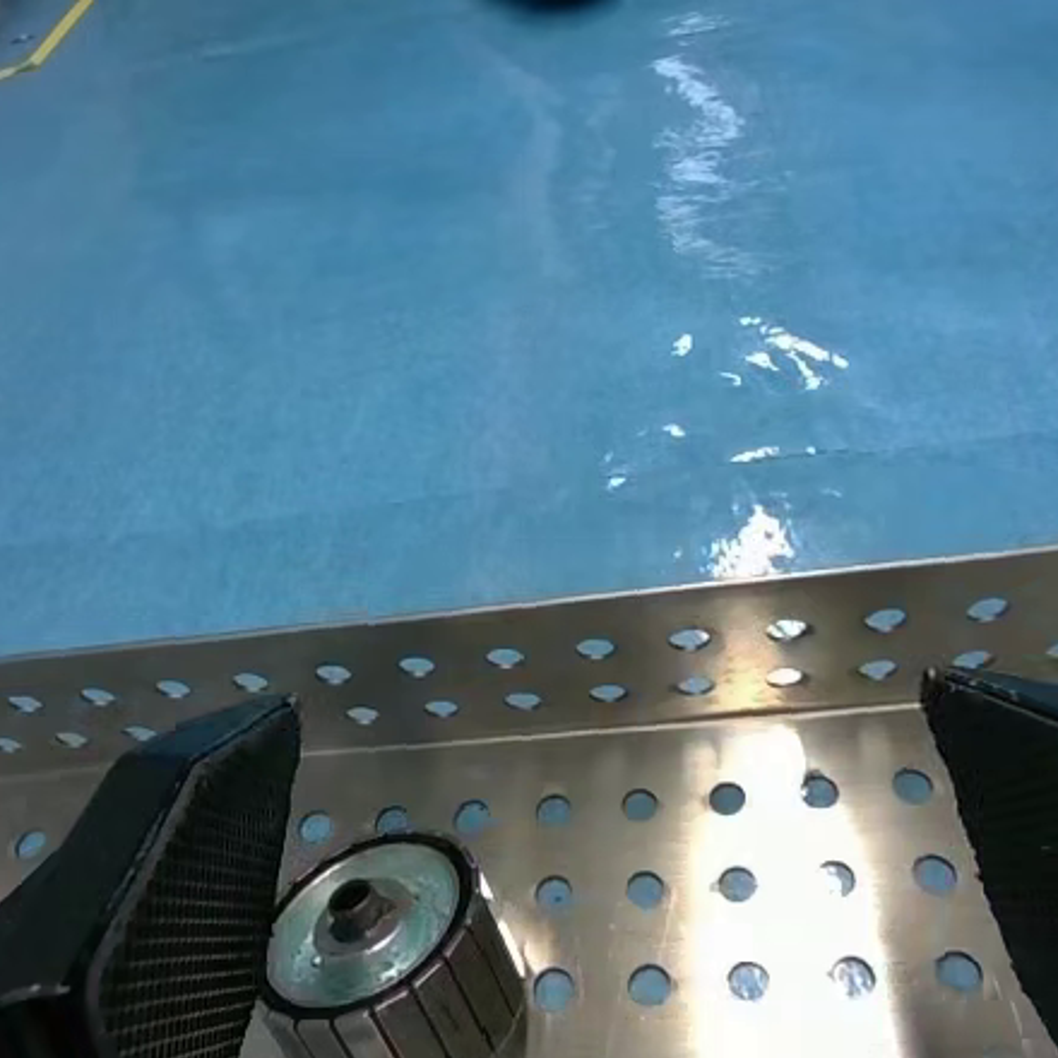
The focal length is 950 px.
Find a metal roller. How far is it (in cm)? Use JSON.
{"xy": [390, 967], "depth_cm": 12.4}
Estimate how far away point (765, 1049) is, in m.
0.142
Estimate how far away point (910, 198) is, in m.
0.252
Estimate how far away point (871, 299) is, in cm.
22.8
